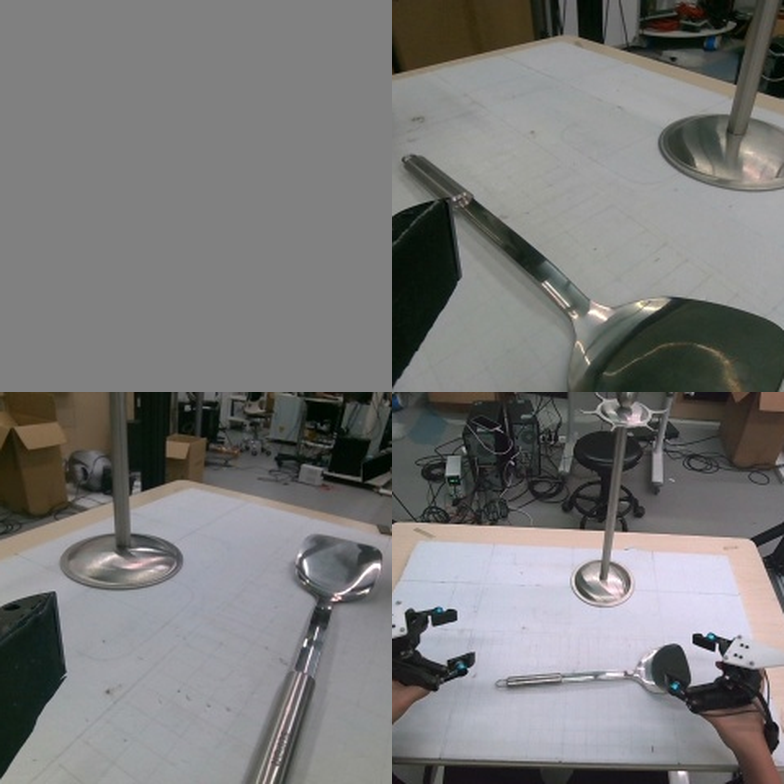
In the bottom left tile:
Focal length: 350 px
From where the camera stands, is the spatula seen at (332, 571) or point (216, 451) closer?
spatula seen at (332, 571)
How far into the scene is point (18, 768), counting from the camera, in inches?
8.1
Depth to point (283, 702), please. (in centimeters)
25.6
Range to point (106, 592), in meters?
0.378
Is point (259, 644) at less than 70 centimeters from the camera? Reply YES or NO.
YES
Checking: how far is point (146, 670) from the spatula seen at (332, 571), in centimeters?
26.6
